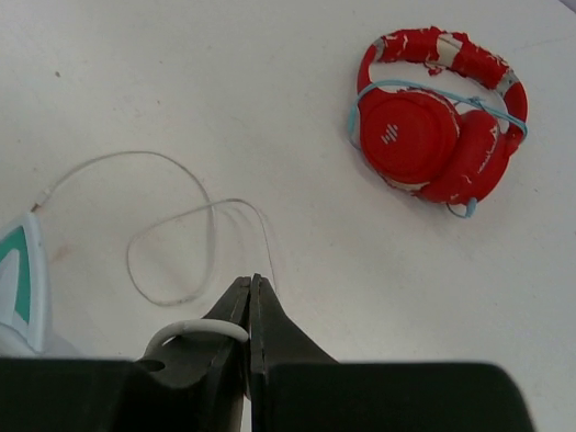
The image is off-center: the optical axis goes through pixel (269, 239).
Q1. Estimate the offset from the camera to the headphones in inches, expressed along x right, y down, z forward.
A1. [5.3, -2.7, 13.7]

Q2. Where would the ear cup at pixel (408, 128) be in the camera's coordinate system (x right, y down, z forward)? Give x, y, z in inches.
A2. [4.5, -3.6, 13.8]

